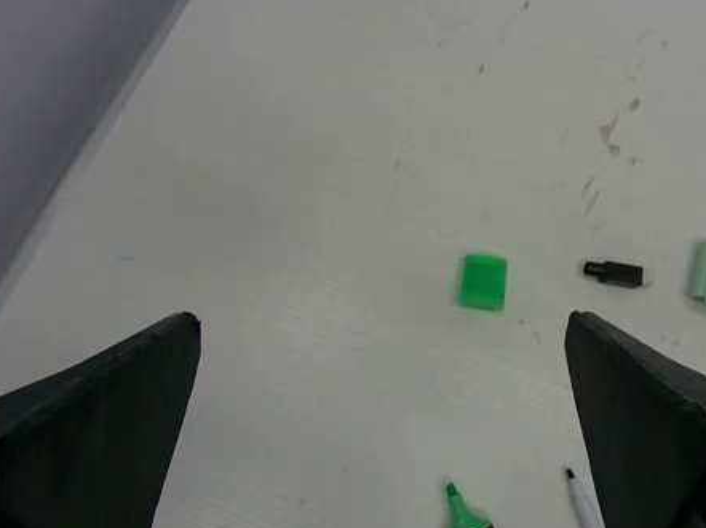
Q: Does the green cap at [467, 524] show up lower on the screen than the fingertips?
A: yes
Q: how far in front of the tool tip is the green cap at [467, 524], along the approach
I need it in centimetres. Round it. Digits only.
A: 2
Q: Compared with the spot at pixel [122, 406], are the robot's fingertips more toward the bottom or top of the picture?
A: top
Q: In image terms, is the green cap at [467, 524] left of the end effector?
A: no
